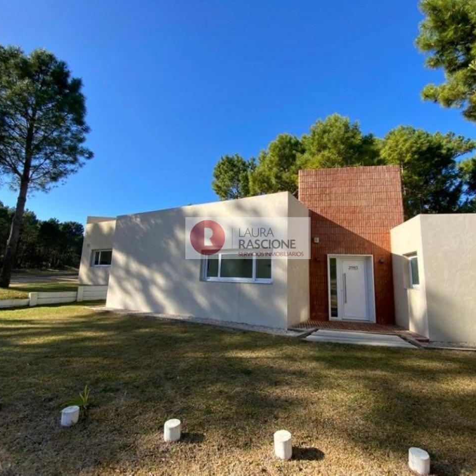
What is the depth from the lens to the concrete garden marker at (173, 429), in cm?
268.6
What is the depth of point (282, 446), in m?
2.45
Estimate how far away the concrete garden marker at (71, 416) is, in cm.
294.5
